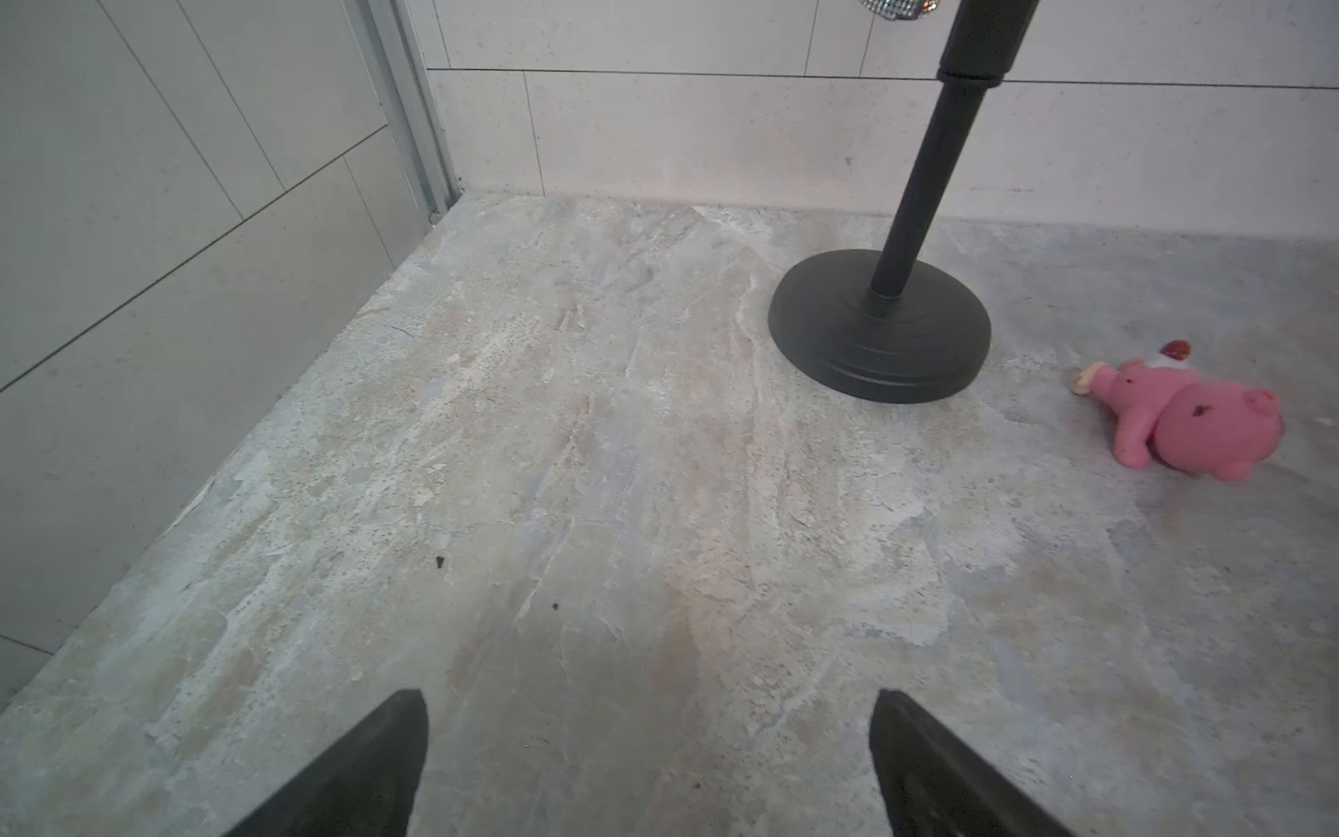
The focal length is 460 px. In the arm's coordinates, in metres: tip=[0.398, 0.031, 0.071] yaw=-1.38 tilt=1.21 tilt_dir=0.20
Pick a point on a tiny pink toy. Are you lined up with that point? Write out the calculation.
Tiny pink toy: pixel (1183, 420)
Going straight down, the gripper lands at: (650, 779)
Gap right in the picture: about 0.226 m
Gap up in the picture: about 0.111 m
Picture right, in the arm's axes = (cos(yaw), sin(yaw)) = (cos(-1.38), sin(-1.38)) = (0.190, -0.982)
Picture up, in the arm's axes = (-sin(yaw), cos(yaw)) = (0.982, 0.190)
Move = gap right * picture right + gap up * picture up = 0.226 * (0.190, -0.982) + 0.111 * (0.982, 0.190) = (0.152, -0.201) m
New position = tip + move = (0.398, 0.031) + (0.152, -0.201) = (0.550, -0.170) m
Distance to move = sqrt(0.152^2 + (-0.201)^2) = 0.252 m
Lined up (within 0.02 m)? 0.252 >= 0.02, so no
